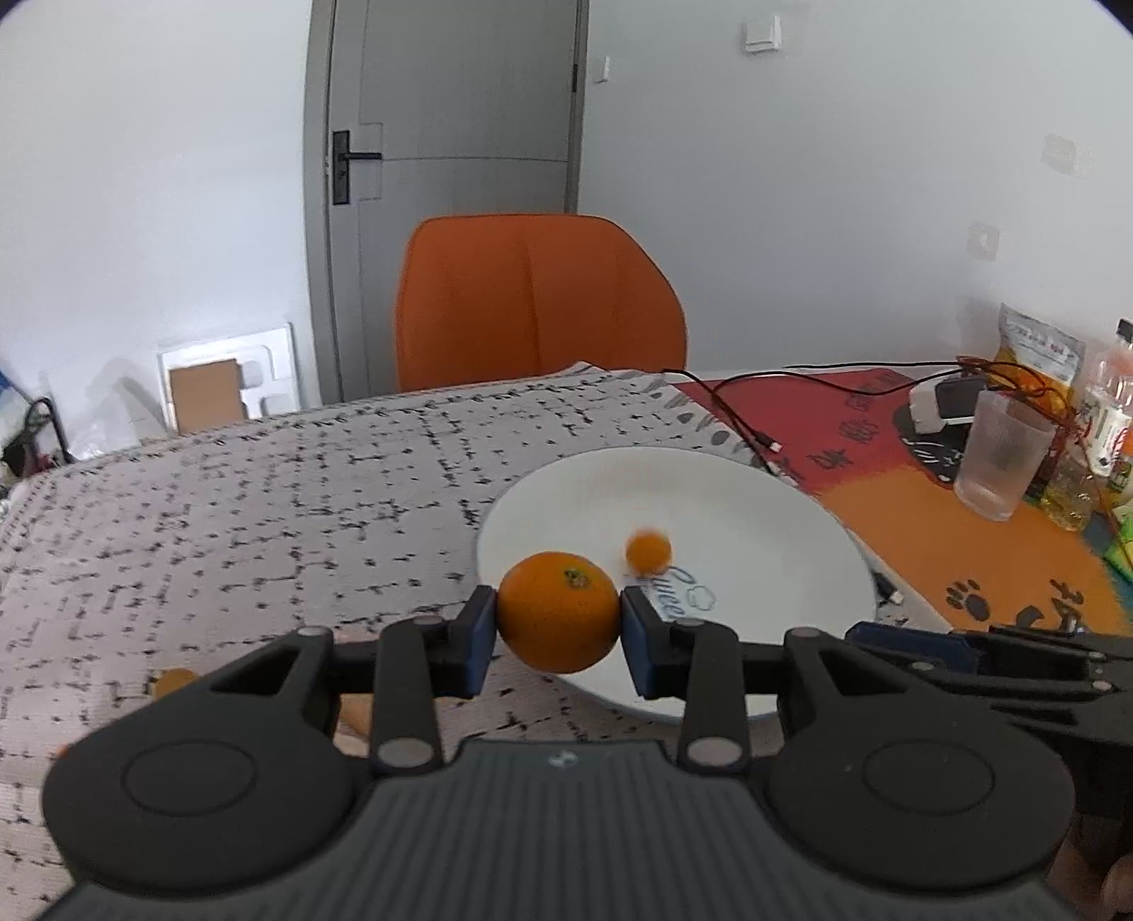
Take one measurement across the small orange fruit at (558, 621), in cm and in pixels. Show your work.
Actual size ≈ 3.4 cm
Edges: (558, 552), (558, 672)
Size in pixels = 672 - 552 = 120 px
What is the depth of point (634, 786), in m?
0.053
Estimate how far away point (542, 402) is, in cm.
48.4
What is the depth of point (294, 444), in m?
0.396
